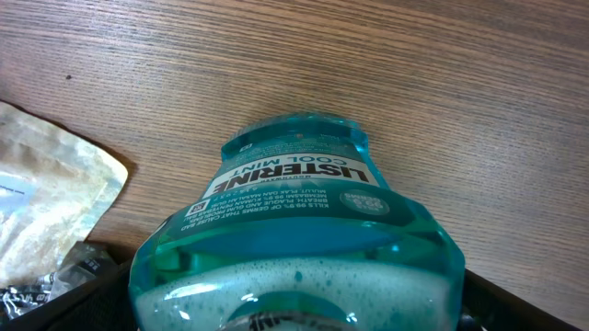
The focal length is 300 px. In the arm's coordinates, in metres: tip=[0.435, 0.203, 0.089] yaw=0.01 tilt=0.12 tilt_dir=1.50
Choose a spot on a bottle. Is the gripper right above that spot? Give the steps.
Bottle: pixel (301, 249)
Spot straight below the gripper: (290, 170)
Error right in the picture: about 0.002 m
Error up in the picture: about 0.028 m (measured in the arm's xy plane; from this camera angle, the point appears below the landing spot)
Picture right, in the arm's axes = (cos(yaw), sin(yaw)) = (cos(0.01), sin(0.01)) = (1.000, 0.010)
Picture up, in the arm's axes = (-sin(yaw), cos(yaw)) = (-0.010, 1.000)
Move = error right * picture right + error up * picture up = 0.002 * (1.000, 0.010) + 0.028 * (-0.010, 1.000) = (0.002, 0.028) m
Goal = tip + move = (0.435, 0.203) + (0.002, 0.028) = (0.437, 0.231) m
Distance to move = sqrt(0.002^2 + 0.028^2) = 0.028 m
Lined up (within 0.02 m)? 0.028 >= 0.02, so no
